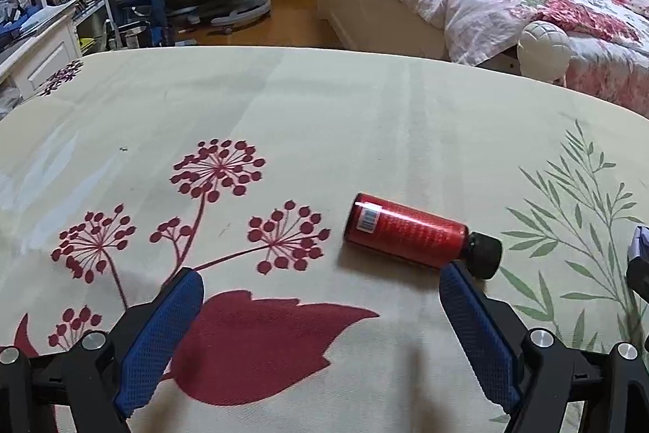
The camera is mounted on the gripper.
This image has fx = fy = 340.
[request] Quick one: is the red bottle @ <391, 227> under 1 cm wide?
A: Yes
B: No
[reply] B
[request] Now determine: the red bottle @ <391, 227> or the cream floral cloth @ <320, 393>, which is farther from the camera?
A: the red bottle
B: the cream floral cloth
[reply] A
